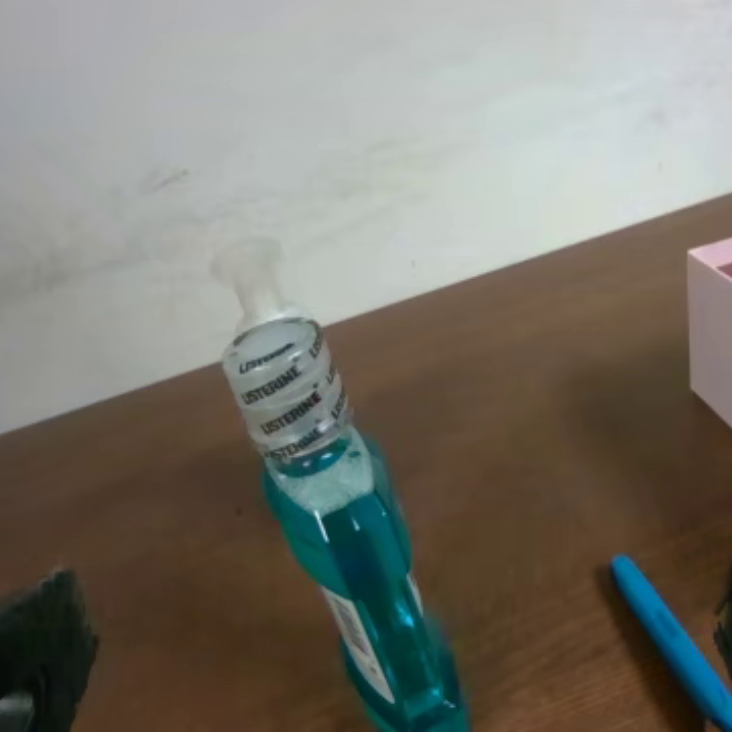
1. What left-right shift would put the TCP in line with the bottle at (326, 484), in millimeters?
25 mm left.
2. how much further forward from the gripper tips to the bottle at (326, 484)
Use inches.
Roughly 3.4 in.
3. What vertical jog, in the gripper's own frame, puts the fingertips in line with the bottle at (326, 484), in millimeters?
43 mm down.
